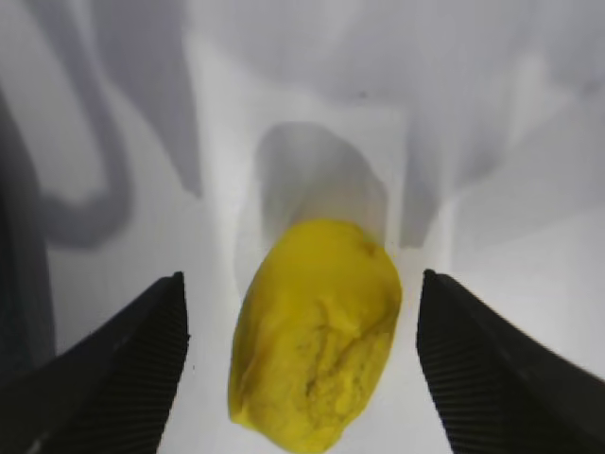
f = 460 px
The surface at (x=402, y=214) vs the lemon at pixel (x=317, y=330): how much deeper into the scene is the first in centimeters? About 3.0 cm
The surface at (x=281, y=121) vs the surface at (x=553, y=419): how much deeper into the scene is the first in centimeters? About 8.2 cm
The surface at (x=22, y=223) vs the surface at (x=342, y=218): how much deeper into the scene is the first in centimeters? About 2.6 cm
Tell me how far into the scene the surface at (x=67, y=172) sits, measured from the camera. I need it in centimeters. About 16.8 cm
